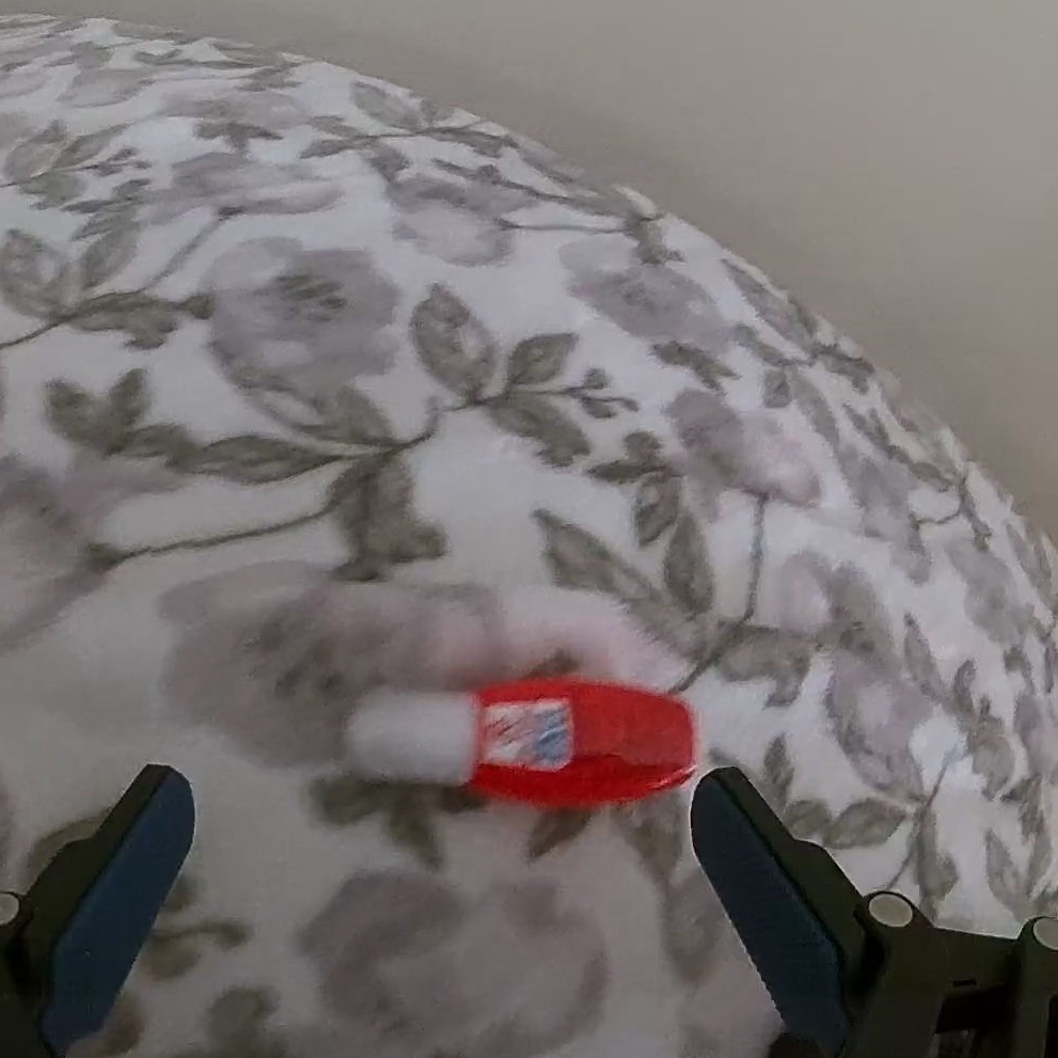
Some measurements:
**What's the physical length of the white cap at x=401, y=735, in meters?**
0.025 m

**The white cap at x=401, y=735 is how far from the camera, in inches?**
4.9 in

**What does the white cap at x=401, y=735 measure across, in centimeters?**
1.8 cm

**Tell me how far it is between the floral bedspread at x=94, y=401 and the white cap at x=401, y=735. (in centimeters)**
11.9 cm

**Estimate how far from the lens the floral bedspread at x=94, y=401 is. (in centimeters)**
15.3 cm

